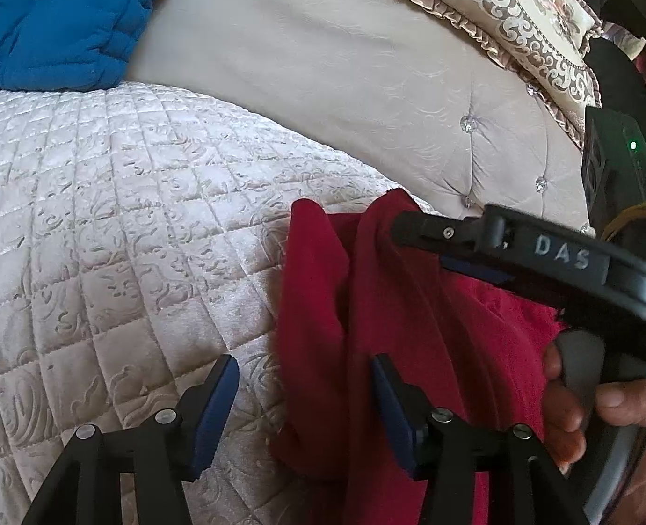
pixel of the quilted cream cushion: column 95, row 252
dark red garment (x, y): column 403, row 346
